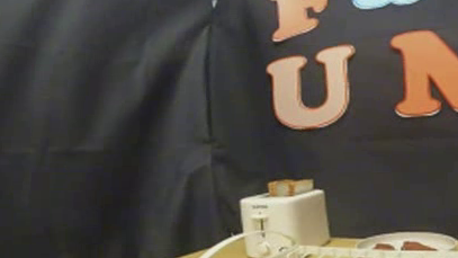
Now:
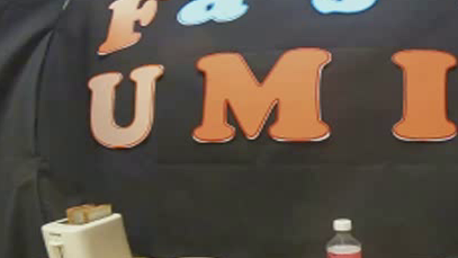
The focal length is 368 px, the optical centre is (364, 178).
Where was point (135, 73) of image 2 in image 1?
[322, 55]
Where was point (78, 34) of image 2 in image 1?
[239, 26]
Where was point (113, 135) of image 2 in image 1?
[301, 116]
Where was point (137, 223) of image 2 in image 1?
[332, 203]
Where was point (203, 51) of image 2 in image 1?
[392, 31]
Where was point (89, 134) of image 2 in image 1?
[273, 117]
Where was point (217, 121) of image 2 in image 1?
[421, 95]
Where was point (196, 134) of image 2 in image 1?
[399, 109]
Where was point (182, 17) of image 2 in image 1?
[359, 2]
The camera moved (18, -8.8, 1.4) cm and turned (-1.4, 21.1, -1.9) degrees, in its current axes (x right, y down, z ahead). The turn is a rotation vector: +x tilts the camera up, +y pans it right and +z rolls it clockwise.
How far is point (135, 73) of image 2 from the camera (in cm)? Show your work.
Same point in image 1: (322, 55)
Lens distortion: too large to triangulate
Estimated depth ≈ 83.1 cm
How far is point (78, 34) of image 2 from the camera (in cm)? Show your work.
Same point in image 1: (239, 26)
Lens distortion: too large to triangulate
Estimated depth ≈ 82.0 cm
